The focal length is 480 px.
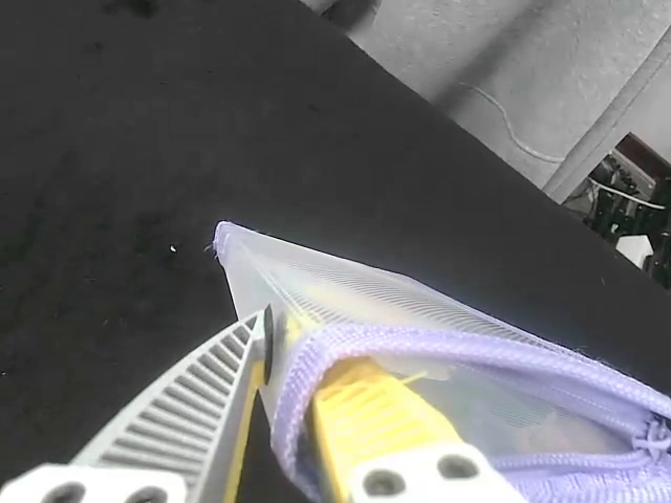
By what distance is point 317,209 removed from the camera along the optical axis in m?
0.351

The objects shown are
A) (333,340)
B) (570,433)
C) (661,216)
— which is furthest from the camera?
(661,216)

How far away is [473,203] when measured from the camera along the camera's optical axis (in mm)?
399

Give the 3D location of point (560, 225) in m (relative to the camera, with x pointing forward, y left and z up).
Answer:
(0.421, -0.209, 0.016)

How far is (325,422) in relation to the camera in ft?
0.300

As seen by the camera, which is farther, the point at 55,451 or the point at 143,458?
the point at 55,451

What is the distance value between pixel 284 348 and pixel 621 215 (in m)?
1.558

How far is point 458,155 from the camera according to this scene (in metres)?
0.415

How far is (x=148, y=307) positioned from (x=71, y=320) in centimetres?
4.1

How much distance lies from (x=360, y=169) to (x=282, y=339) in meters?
0.268

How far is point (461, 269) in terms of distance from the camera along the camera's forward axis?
1.213 ft

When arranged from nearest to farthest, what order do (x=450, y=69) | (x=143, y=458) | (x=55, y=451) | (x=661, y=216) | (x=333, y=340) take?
(x=143, y=458)
(x=333, y=340)
(x=55, y=451)
(x=450, y=69)
(x=661, y=216)

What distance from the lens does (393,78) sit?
16.83 inches

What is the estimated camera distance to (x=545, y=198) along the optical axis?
428 millimetres

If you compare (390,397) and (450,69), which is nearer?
(390,397)

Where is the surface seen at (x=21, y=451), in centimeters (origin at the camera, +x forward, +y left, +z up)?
(24.4, 15.4, -10.6)

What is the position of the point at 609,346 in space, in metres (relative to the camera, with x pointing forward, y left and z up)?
(0.385, -0.231, -0.082)

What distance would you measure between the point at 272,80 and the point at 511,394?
0.316 metres

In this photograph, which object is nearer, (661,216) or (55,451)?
(55,451)

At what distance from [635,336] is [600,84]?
0.271m

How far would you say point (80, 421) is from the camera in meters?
0.256

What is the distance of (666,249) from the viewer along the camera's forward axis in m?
1.241

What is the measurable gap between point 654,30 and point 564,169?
0.655 feet
